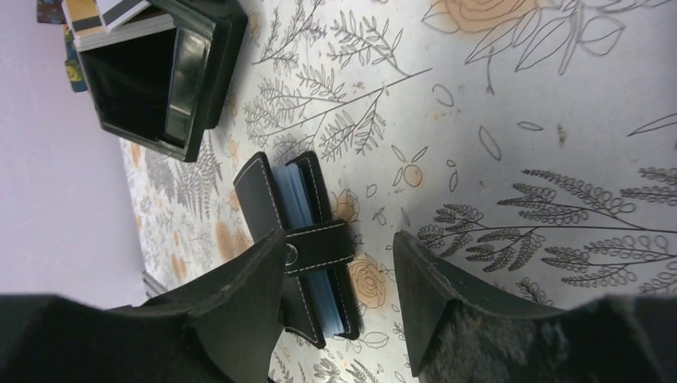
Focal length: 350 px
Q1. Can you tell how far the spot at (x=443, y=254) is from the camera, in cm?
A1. 13.7 cm

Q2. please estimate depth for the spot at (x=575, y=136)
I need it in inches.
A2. 3.8 in

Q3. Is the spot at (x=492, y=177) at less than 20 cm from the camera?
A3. yes

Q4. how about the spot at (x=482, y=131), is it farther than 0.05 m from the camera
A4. yes

